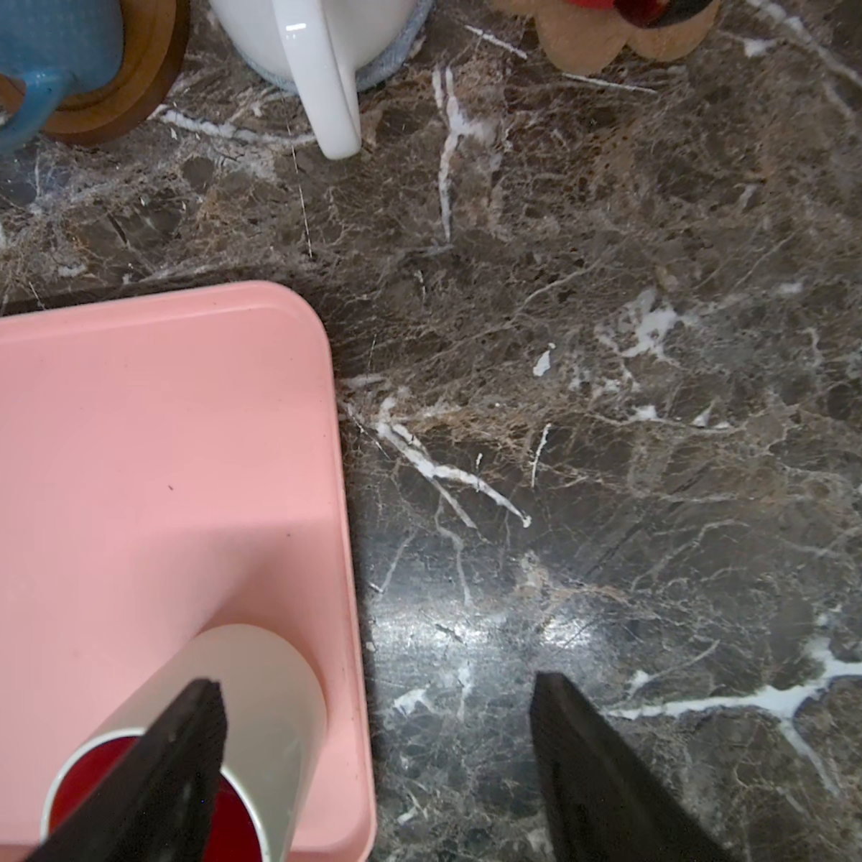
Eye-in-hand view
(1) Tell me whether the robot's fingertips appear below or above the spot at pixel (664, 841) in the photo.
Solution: The robot's fingertips appear above the spot at pixel (664, 841) in the photo.
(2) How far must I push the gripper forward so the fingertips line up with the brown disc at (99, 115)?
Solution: The brown disc at (99, 115) is 8 inches ahead.
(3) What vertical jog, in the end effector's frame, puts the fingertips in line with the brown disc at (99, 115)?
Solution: It's 4 inches up in the gripper's frame.
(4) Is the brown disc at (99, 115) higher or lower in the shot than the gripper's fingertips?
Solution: In the shot, the brown disc at (99, 115) appears higher than the gripper's fingertips.
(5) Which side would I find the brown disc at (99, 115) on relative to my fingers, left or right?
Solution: My answer: left.
